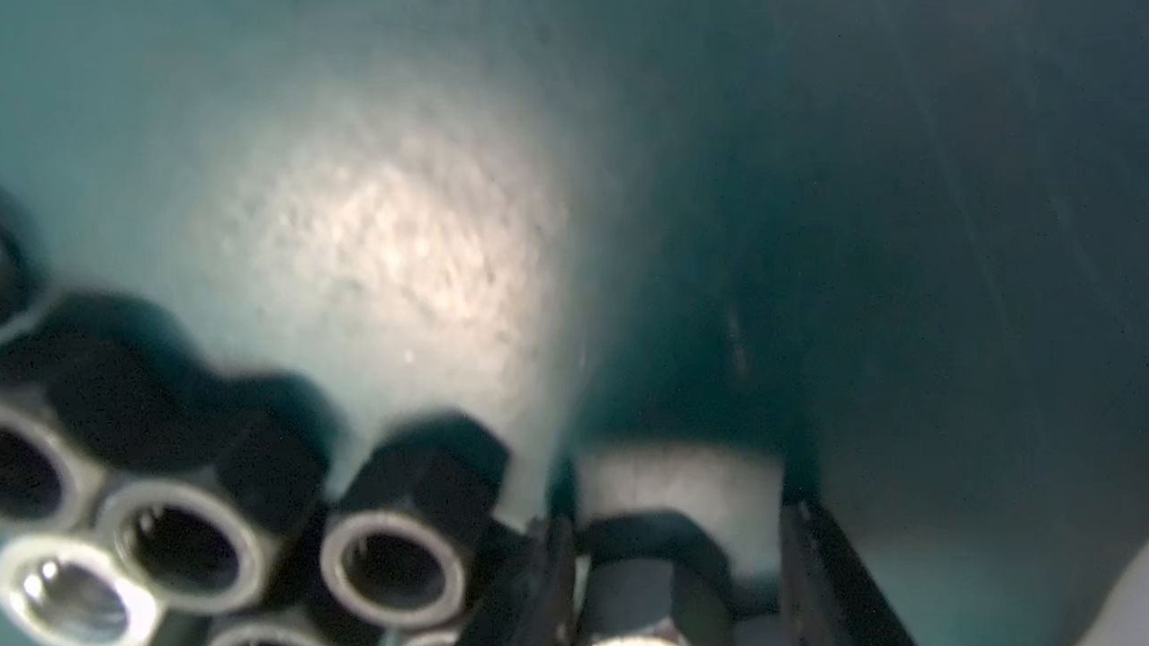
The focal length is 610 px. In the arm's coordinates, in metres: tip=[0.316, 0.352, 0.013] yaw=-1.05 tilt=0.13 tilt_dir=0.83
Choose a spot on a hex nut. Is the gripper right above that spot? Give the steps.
Hex nut: at (405, 525)
Spot straight below the gripper: (659, 579)
Gap right in the picture ≈ -0.034 m
Gap up in the picture ≈ 0.019 m
Picture right, in the arm's axes = (cos(yaw), sin(yaw)) = (cos(-1.05), sin(-1.05)) = (0.498, -0.867)
Picture up, in the arm's axes = (-sin(yaw), cos(yaw)) = (0.867, 0.498)
Move = gap right × picture right + gap up × picture up = -0.034 × (0.498, -0.867) + 0.019 × (0.867, 0.498) = (0.000, 0.039) m
Target = tip + move = (0.316, 0.352) + (0.000, 0.039) = (0.316, 0.391) m
Distance to move = √(0.000² + 0.039²) = 0.039 m
Lined up (within 0.02 m)? 0.039 ≥ 0.02, so no
